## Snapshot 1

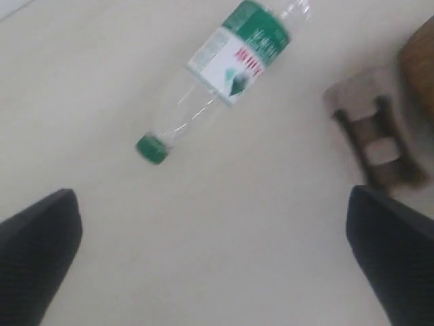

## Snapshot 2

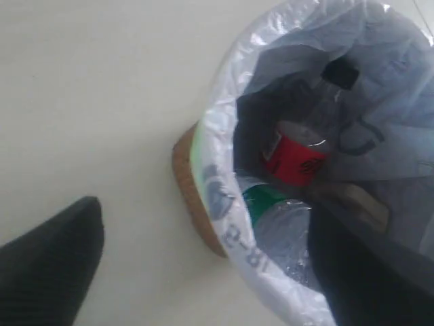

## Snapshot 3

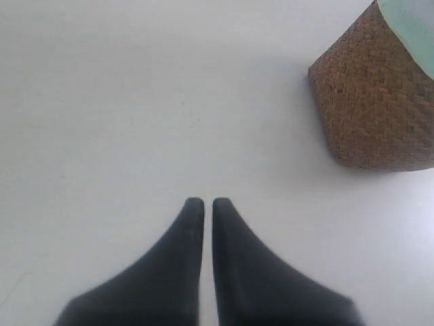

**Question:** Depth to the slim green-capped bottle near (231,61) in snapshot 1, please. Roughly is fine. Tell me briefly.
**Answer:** Around 31 cm.

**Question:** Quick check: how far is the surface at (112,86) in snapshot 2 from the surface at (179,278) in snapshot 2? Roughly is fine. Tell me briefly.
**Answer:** Best guess: 26 cm.

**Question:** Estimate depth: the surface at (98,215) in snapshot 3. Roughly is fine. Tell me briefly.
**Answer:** Roughly 31 cm.

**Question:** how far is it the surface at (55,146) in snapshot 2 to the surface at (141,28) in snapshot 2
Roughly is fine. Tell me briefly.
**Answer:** I'd say 20 cm.

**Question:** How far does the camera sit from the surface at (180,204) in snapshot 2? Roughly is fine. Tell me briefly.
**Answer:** It's 43 cm away.

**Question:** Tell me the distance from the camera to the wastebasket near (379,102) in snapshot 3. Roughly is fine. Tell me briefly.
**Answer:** Estimated at 35 cm.

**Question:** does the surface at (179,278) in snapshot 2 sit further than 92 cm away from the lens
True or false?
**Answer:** False.

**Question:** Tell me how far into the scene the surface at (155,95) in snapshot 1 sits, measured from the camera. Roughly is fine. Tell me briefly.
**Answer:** 39 cm from the camera.

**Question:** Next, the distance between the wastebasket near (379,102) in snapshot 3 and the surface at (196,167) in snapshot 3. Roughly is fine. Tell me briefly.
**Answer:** Roughly 20 cm in a straight line.

